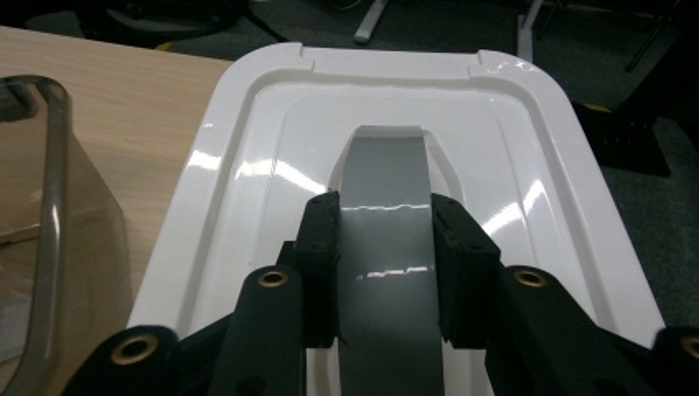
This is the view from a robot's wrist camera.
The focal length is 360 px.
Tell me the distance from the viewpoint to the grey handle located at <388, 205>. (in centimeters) Estimated at 9.4 cm.
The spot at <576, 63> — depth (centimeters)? Estimated at 159.5 cm.
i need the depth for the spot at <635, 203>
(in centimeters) Approximately 115.6 cm.
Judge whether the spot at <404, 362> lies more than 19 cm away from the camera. No
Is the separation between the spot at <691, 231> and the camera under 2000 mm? Yes
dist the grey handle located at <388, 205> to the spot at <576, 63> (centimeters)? Just about 190.6 cm.
